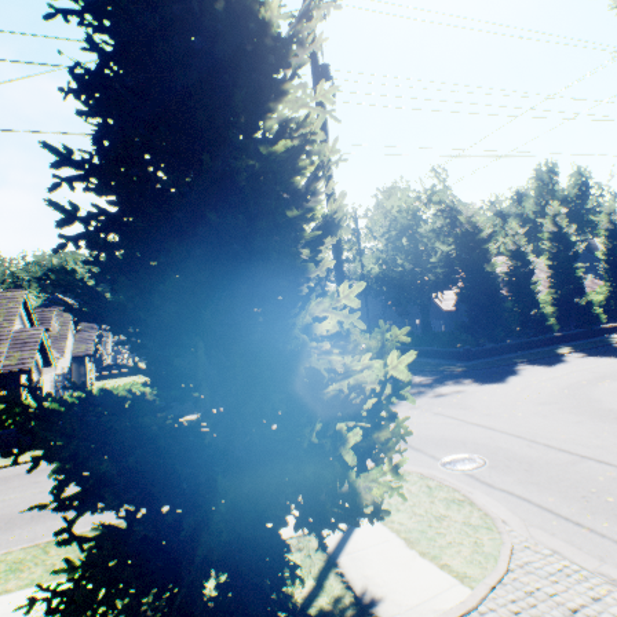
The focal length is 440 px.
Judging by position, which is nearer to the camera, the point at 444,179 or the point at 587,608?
the point at 587,608

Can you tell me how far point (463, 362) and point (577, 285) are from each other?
12.4 meters

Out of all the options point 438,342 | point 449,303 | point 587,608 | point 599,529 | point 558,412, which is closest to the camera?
point 587,608

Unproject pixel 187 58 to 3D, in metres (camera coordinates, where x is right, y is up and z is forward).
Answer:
(-1.56, 3.29, 5.71)

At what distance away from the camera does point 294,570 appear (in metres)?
5.63

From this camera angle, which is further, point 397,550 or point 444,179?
point 444,179

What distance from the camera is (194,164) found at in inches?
233

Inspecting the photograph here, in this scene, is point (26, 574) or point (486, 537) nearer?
point (486, 537)

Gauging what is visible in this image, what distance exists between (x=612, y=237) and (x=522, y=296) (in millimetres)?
11963

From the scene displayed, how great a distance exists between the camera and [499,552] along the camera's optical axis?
22.7ft

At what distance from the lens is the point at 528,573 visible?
6.39 metres

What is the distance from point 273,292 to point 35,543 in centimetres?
850

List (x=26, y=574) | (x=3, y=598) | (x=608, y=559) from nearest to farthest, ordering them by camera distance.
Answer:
(x=608, y=559), (x=3, y=598), (x=26, y=574)

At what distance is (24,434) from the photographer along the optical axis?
519 centimetres

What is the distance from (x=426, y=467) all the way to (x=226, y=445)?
6512 mm

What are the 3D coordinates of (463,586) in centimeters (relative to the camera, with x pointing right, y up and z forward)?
(219, -385, 632)

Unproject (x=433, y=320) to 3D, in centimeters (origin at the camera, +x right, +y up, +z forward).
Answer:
(1372, -114, 4719)

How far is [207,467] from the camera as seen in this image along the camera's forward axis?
5.72 metres

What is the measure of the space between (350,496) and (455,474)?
5.56m

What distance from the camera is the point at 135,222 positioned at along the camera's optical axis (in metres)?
5.54

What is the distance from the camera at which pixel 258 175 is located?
5.55 metres

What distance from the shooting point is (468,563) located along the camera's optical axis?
6.79 meters

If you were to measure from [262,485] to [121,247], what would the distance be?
3242 mm
